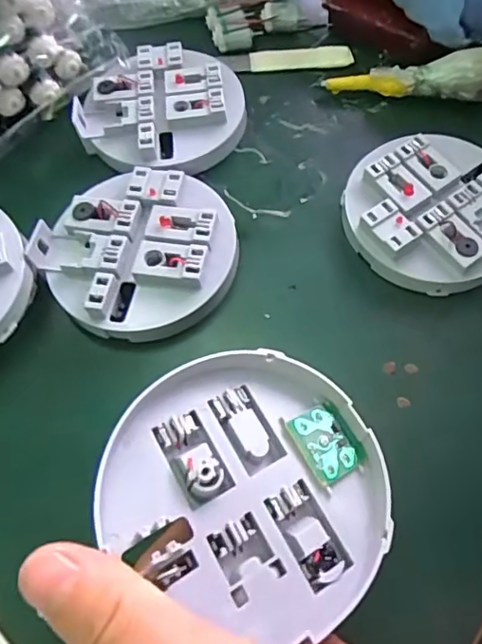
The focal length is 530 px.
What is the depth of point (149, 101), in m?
0.34
